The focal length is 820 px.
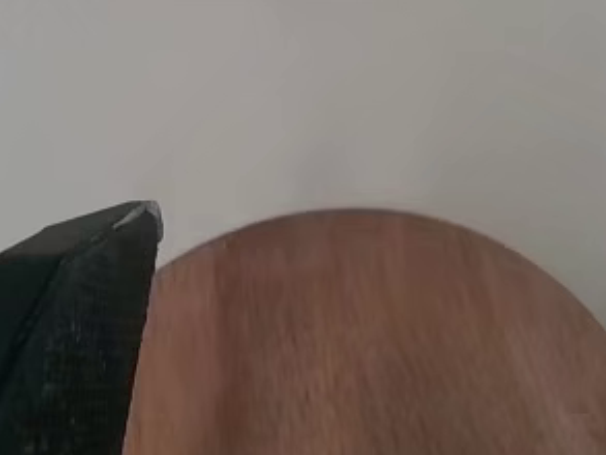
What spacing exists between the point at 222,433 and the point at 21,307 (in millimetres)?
105

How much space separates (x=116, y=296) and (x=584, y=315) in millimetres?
105

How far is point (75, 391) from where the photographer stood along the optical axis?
78 mm

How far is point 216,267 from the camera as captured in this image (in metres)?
0.193

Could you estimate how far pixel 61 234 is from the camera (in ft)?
0.286

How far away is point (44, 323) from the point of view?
0.234 ft

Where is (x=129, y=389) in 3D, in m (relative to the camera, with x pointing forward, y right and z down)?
(0.096, -0.019, 0.018)

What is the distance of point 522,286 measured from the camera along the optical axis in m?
0.169

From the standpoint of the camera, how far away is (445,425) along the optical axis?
0.524ft

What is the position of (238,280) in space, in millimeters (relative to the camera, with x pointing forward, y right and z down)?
(190, -14, 12)

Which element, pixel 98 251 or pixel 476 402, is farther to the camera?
pixel 476 402

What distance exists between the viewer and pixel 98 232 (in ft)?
0.286

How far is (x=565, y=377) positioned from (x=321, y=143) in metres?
0.109

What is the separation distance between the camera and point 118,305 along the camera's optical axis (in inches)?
3.61

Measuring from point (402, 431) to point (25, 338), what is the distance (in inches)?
4.18

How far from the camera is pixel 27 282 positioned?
0.074 m

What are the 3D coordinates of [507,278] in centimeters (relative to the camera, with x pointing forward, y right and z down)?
(17.1, 4.3, 1.1)

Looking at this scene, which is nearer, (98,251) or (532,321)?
(98,251)

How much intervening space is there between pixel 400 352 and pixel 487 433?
0.97 inches

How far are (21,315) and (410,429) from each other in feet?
0.347
